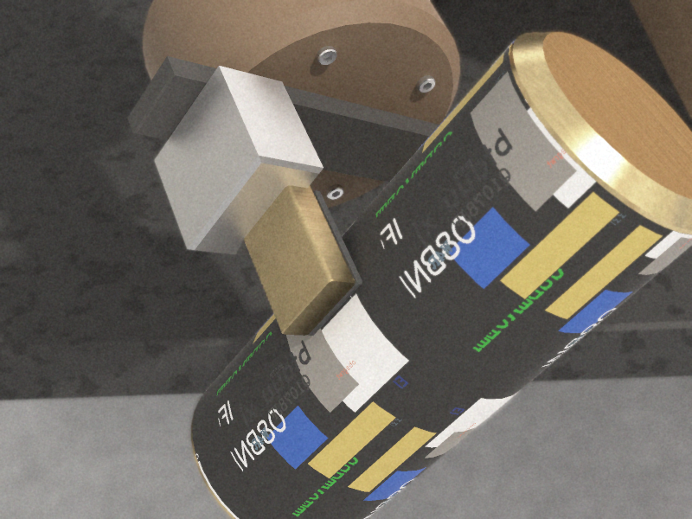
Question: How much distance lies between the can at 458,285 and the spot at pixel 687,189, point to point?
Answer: ~1.8 inches

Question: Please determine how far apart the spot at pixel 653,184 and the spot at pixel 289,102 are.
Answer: I get 3.4 inches.

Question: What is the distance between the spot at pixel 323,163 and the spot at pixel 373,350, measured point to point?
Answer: Around 2.8 inches.

